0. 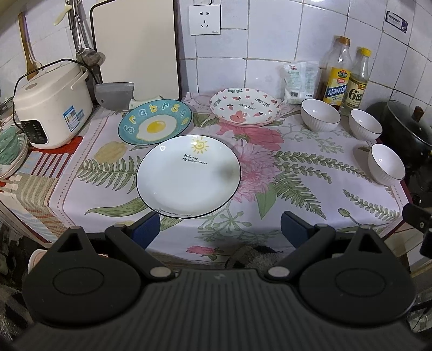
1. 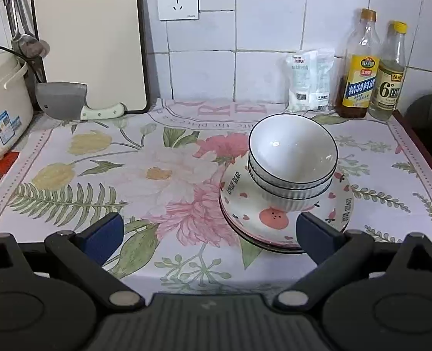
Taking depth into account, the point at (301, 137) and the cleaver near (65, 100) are 0.548 meters apart.
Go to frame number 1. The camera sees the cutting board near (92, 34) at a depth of 0.532 meters.
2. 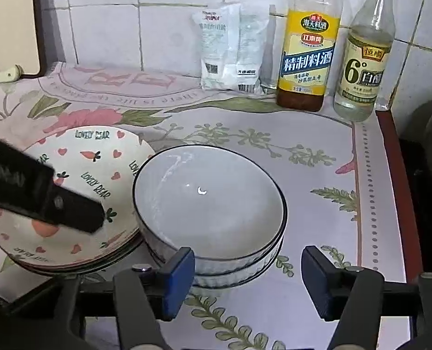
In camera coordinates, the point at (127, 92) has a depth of 0.557 meters.
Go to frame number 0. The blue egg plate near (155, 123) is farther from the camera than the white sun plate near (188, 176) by 0.115 meters.
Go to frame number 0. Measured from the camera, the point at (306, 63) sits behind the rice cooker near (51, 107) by 0.130 meters.
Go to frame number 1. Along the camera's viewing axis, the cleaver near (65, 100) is 0.612 meters out.
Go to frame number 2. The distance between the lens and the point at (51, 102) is 0.535 meters.
